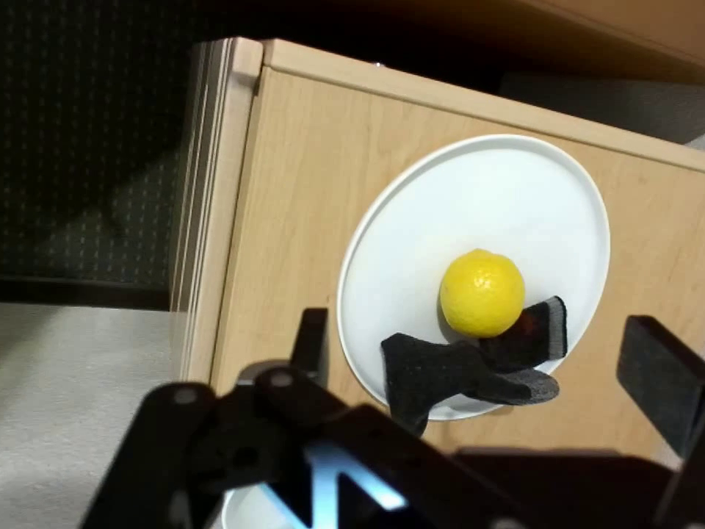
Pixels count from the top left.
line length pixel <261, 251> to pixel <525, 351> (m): 0.26
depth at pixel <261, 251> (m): 0.41
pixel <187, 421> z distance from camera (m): 0.10
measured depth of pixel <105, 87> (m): 0.97
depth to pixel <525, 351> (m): 0.49
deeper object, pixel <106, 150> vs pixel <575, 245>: pixel <106, 150>
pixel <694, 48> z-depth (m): 0.50
